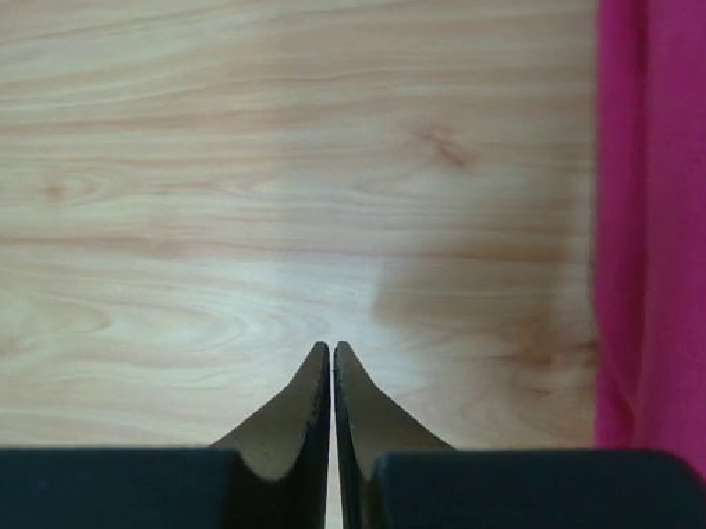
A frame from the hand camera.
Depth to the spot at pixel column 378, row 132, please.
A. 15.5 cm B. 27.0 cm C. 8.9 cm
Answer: A
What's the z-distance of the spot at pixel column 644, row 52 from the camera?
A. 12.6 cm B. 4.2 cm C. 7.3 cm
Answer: A
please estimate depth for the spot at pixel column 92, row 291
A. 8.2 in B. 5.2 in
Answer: A
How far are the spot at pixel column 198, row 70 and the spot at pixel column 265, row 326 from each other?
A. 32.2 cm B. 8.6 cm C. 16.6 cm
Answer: B
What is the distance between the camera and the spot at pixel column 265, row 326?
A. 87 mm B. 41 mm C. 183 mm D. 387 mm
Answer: C
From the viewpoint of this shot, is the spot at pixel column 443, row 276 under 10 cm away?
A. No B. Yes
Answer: A
